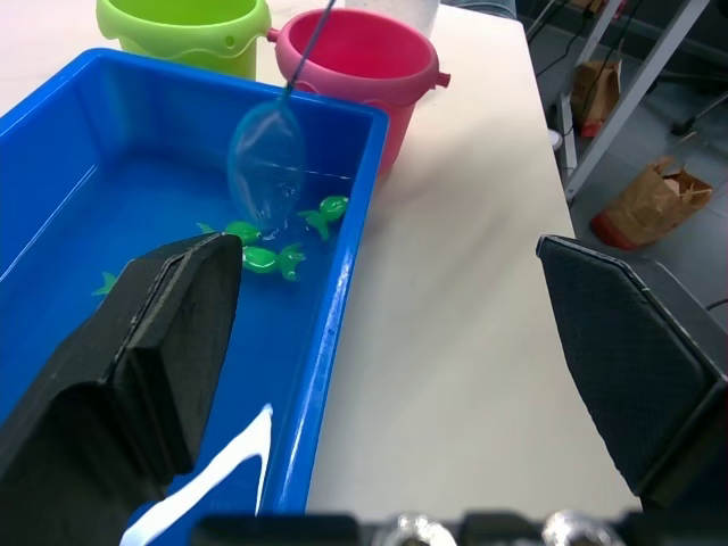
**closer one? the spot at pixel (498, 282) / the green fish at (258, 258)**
The green fish at (258, 258).

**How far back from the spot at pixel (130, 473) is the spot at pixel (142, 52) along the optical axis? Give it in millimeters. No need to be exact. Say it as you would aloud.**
Two hundred five millimetres.

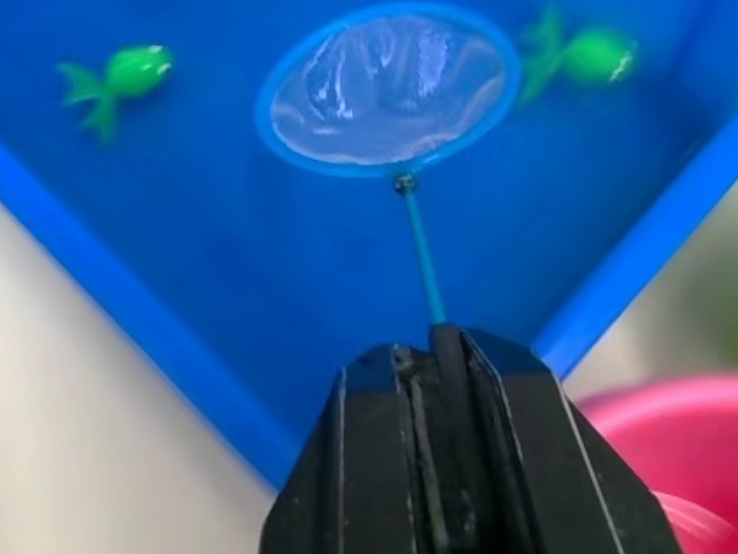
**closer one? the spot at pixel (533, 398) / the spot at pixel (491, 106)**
The spot at pixel (533, 398).

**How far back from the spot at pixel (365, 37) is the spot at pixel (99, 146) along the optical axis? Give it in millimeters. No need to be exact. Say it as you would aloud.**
Thirty-five millimetres.

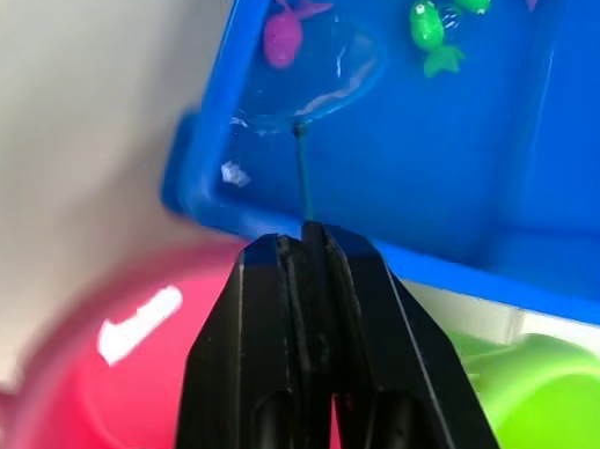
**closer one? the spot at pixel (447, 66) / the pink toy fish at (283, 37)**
The pink toy fish at (283, 37).

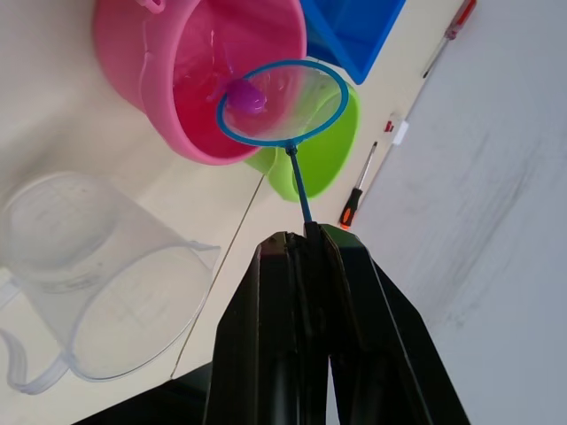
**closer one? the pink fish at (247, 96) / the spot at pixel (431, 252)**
The pink fish at (247, 96).

